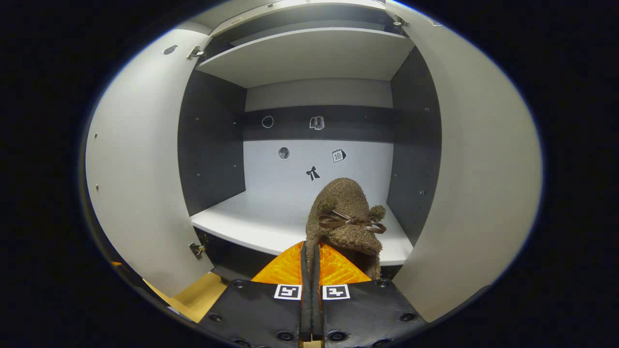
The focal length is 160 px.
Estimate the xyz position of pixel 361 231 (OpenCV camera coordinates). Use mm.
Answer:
(44, 53, 123)

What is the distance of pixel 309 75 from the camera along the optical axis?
1.223ft

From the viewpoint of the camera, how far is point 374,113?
1.267 ft

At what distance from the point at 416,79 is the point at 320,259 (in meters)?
0.35

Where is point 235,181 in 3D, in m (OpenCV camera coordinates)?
(-0.253, 0.014, 0.478)

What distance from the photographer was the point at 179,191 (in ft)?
0.83

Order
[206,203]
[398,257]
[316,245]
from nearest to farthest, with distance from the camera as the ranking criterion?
[316,245]
[398,257]
[206,203]

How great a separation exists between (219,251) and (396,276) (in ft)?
1.53

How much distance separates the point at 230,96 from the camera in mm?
380

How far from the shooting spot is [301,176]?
48.2cm

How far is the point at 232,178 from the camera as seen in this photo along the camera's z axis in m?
0.46

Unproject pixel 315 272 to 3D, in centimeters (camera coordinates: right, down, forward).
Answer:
(0.3, 7.1, 8.4)

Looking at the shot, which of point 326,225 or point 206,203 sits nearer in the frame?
point 326,225

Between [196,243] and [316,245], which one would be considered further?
[196,243]

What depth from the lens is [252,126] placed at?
0.48 m

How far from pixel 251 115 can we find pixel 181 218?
425 millimetres

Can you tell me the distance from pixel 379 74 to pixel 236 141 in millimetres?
510

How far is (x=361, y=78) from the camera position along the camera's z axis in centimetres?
36.5

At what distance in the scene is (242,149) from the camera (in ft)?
1.64

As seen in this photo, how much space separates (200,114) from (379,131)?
49.1cm

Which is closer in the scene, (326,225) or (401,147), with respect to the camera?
(326,225)

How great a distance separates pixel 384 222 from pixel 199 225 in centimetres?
42.6

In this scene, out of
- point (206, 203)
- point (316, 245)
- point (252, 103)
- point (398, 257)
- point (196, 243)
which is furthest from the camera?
point (252, 103)
